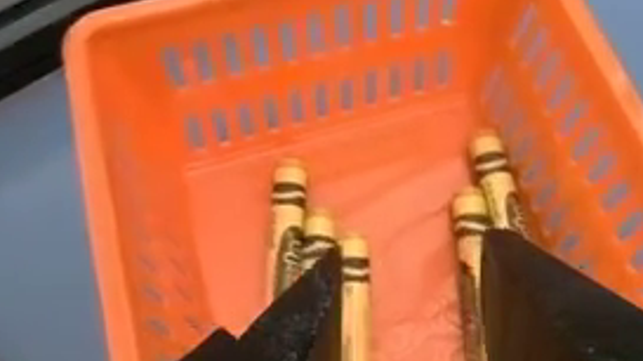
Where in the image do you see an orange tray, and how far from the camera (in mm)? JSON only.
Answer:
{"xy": [151, 222], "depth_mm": 170}

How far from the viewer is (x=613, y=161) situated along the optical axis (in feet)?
0.54

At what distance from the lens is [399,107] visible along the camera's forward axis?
8.49 inches

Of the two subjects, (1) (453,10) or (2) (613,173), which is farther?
(1) (453,10)

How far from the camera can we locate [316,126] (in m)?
0.21

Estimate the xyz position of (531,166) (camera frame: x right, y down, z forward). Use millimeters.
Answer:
(54, -4, 195)

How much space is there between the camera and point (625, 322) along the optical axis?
0.246ft

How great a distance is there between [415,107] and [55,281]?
0.11 m

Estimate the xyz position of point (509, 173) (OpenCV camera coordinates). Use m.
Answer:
(0.050, -0.002, 0.204)

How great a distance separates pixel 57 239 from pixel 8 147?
34mm

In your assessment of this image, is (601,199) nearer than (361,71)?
Yes

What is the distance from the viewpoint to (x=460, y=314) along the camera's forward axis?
194 millimetres

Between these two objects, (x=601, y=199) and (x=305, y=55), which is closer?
(x=601, y=199)

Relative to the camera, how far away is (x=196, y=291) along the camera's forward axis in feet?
0.62

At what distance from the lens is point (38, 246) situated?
0.21 m

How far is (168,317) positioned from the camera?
161mm

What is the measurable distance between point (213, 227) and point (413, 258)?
5.3 centimetres
